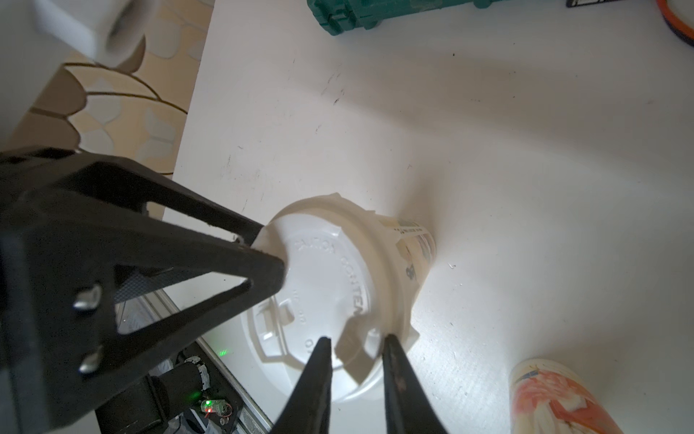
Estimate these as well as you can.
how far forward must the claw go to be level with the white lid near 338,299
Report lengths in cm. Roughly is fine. 2 cm
